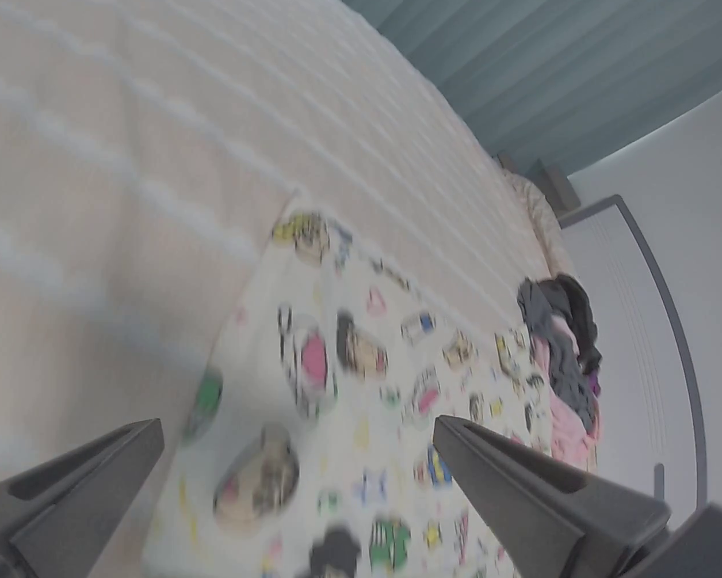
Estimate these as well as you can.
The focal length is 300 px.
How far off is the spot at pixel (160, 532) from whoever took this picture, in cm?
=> 9.0 cm
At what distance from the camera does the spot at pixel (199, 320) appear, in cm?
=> 14.1 cm
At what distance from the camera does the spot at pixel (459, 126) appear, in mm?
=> 894 mm
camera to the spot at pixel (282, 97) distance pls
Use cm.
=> 26.7 cm
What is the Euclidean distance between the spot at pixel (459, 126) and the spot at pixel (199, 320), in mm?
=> 1014 mm
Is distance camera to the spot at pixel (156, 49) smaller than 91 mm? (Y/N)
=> N
